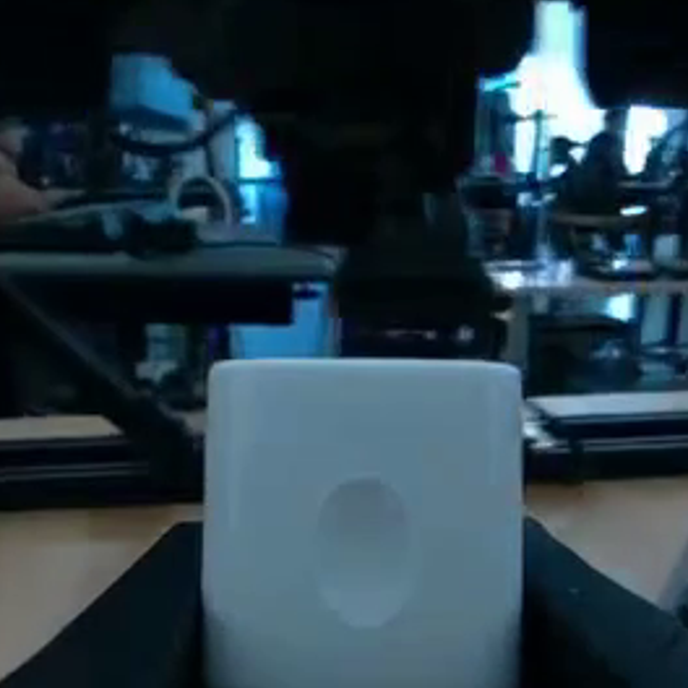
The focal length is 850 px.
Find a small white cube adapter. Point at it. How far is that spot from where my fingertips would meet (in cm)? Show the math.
Where the fingertips would meet: at (345, 559), depth ≈ 10.9 cm
Small white cube adapter: at (363, 467), depth ≈ 8.5 cm
Ahead = object depth − fingertip depth = 8.5 − 10.9 = -2.4 cm
Right of the fingertips ≈ -0.1 cm
Down from the fingertips ≈ -1.3 cm
Straight-line distance = √(ahead² + right² + down²) = √((-2.4)² + (-0.1)² + (-1.3)²) = 2.7 cm
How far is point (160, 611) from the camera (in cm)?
7.9
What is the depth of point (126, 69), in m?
0.198
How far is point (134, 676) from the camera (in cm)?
6.7
